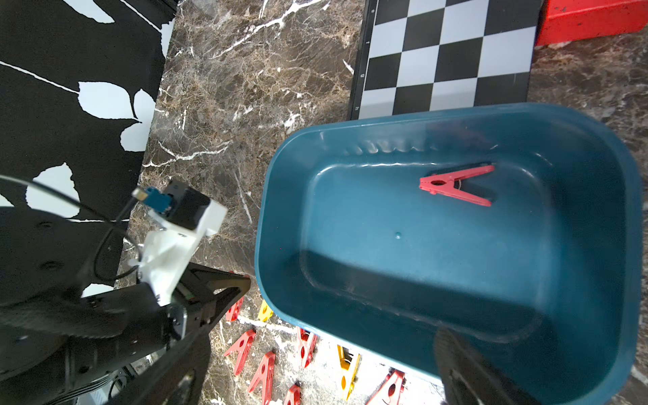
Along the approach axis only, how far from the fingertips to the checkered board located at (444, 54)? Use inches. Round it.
approximately 7in

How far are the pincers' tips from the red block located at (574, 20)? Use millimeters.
approximately 261mm

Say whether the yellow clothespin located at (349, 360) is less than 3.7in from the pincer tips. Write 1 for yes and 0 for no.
0

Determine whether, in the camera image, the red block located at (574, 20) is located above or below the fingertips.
above

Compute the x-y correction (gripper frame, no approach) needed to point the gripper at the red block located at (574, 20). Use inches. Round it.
right: 7in, up: 5in

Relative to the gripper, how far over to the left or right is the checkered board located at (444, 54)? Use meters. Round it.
right: 0.10m

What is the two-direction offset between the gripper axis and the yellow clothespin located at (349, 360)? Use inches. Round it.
right: 1in, down: 6in

